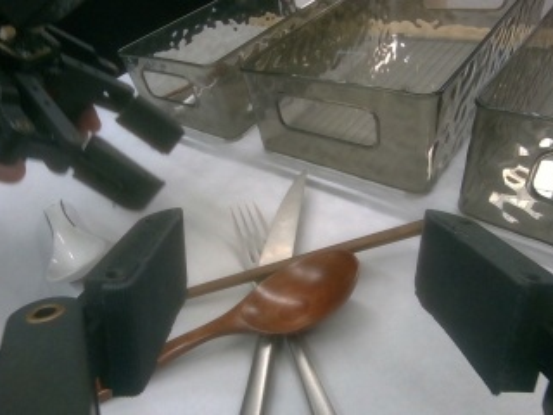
nearest pick (the spoon at (291,293), point (387,140))	The spoon at (291,293).
spatial distance point (94,87) to point (386,370)	227 mm.
camera range to point (182,365)	201 mm.
